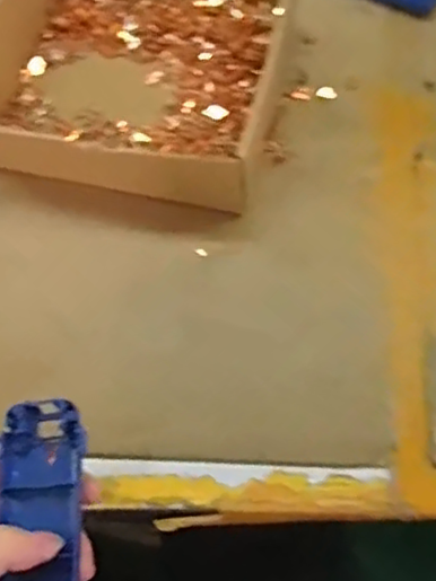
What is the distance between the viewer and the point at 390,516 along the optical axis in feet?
1.538

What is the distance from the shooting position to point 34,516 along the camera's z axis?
1.240 ft

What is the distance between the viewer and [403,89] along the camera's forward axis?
23.15 inches

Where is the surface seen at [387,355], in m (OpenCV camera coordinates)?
(0.114, 0.044, 0.503)

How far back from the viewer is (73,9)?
24.72 inches

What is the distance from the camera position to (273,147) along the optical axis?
1.877ft

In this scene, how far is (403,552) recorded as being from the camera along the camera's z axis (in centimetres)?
118.8

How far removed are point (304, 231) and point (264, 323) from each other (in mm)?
73

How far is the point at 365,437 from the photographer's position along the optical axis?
0.489 m

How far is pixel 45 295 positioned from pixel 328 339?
20.9 centimetres

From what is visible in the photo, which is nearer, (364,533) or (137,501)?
(137,501)

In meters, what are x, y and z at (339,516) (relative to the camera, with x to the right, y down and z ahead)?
(0.077, 0.144, 0.474)

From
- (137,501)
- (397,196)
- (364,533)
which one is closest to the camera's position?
(137,501)

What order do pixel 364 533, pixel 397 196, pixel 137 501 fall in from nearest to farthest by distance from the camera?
pixel 137 501 < pixel 397 196 < pixel 364 533

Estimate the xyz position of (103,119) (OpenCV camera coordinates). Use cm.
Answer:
(-8.8, -13.2, 59.3)

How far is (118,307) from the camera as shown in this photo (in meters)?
0.554

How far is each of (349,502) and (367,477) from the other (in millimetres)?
19

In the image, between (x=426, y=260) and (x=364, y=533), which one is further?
(x=364, y=533)

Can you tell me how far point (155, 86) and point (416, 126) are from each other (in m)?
0.204

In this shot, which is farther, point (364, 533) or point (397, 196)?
point (364, 533)

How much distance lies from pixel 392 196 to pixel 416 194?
0.055 feet

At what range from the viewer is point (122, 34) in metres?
0.619

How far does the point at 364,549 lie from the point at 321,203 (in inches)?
32.98
